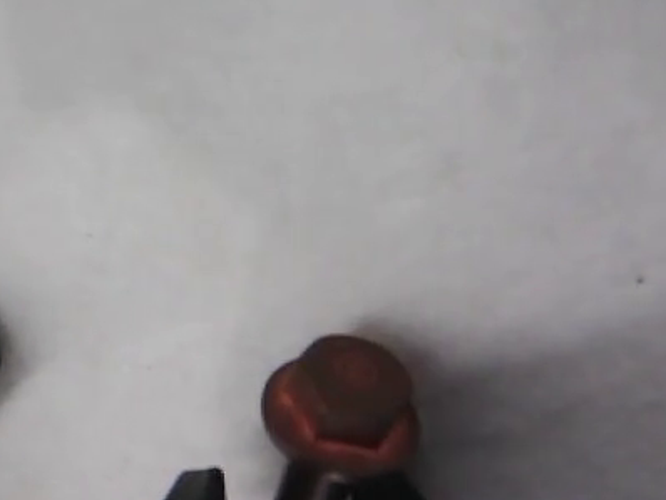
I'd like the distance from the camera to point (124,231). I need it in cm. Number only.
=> 11.5
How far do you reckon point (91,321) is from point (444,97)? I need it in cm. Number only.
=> 6.4
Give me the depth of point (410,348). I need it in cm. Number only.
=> 10.4
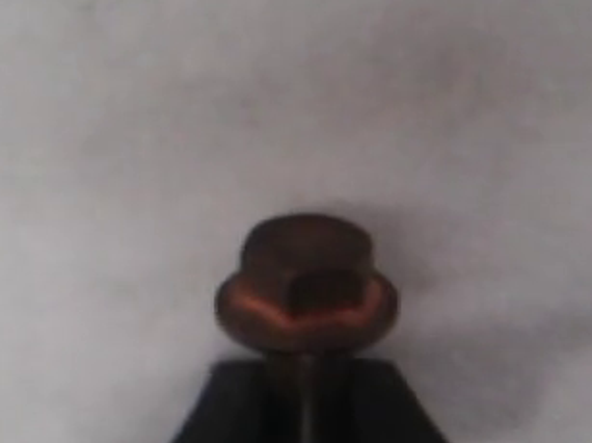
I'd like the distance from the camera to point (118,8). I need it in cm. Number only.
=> 11.6
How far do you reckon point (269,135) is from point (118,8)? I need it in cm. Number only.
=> 2.5
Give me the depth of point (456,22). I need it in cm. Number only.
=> 12.3
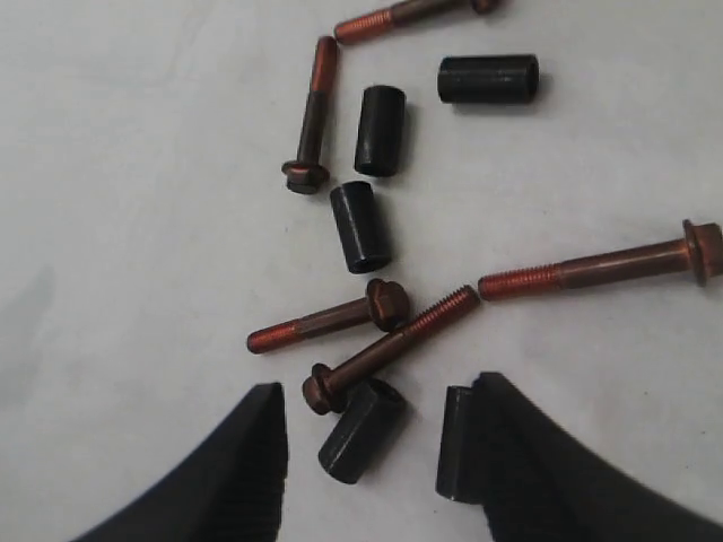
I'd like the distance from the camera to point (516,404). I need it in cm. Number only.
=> 9.9
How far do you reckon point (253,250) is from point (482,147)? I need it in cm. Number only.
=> 10.5
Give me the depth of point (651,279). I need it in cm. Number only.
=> 17.0
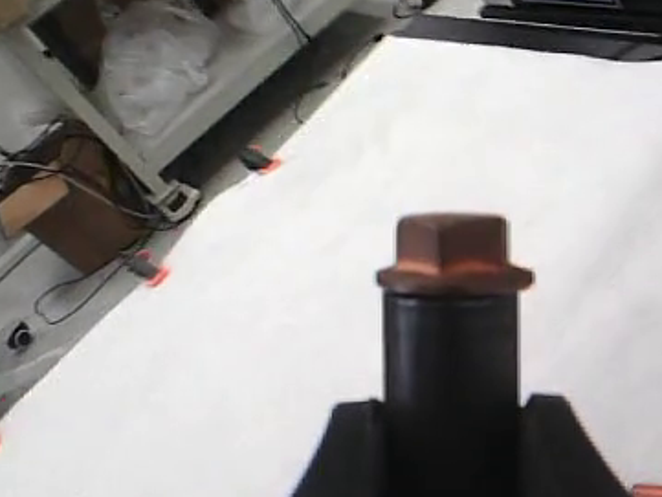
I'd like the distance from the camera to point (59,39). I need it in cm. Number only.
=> 253.7
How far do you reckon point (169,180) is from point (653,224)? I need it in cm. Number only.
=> 228.7
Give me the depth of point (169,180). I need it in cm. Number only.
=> 262.3
